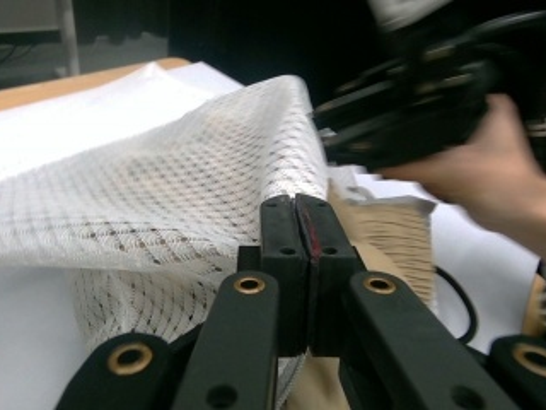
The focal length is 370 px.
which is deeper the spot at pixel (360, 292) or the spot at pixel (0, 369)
the spot at pixel (0, 369)
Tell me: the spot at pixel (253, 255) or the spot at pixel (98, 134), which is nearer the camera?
the spot at pixel (253, 255)
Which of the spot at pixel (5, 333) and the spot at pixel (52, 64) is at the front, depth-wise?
the spot at pixel (5, 333)
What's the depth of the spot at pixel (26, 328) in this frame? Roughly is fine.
approximately 218 mm
